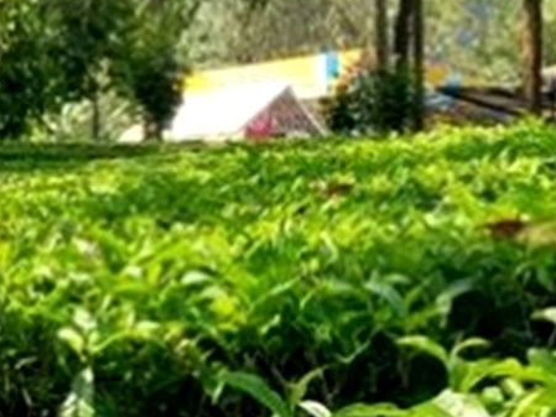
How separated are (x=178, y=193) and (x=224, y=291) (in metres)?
2.36

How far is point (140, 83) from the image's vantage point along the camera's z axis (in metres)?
27.7

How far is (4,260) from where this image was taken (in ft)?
10.1

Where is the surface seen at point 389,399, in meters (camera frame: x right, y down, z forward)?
(0.19, 0.32, 2.59)

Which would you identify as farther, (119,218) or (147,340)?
(119,218)

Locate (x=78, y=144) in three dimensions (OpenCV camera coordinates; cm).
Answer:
(-276, -89, 2151)

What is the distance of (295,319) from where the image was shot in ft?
8.47

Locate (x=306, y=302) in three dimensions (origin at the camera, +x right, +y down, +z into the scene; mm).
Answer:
(47, 156, 2579)

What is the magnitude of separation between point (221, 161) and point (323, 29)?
56749mm

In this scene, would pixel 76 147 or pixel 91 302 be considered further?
pixel 76 147

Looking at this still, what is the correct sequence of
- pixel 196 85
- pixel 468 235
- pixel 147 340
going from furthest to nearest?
pixel 196 85 → pixel 468 235 → pixel 147 340

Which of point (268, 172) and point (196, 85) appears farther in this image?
point (196, 85)

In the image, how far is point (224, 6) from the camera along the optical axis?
51.1 meters

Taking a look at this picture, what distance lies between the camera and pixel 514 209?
11.1ft

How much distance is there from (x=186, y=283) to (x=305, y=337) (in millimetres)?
248

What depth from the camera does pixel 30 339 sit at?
2.52 m

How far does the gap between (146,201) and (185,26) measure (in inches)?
1064

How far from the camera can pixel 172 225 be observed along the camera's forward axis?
374 centimetres

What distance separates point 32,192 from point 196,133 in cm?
3254

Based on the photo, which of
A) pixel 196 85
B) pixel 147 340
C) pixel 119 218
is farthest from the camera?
pixel 196 85

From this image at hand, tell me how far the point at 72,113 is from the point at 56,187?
2545 cm

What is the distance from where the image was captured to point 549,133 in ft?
25.0

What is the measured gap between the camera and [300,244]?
9.88ft
